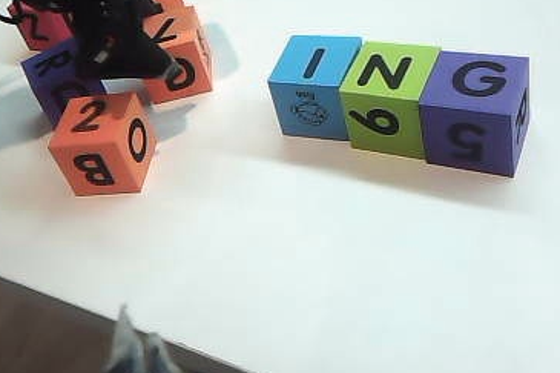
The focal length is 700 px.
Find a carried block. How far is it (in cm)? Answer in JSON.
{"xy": [103, 140], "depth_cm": 46.1}
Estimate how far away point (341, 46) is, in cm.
46.7
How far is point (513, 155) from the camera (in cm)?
40.0
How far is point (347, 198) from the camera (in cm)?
43.3
